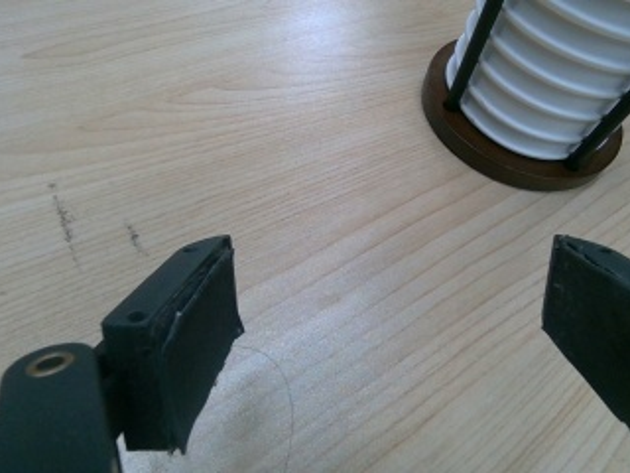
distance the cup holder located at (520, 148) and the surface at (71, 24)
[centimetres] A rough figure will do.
Close to 23 centimetres.
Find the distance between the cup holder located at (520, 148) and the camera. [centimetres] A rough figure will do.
Maybe 19 centimetres.
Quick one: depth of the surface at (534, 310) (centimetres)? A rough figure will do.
It's about 17 centimetres away.
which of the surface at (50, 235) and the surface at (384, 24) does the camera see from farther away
Farther: the surface at (384, 24)
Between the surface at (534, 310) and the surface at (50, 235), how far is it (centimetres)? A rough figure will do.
Roughly 19 centimetres in a straight line.
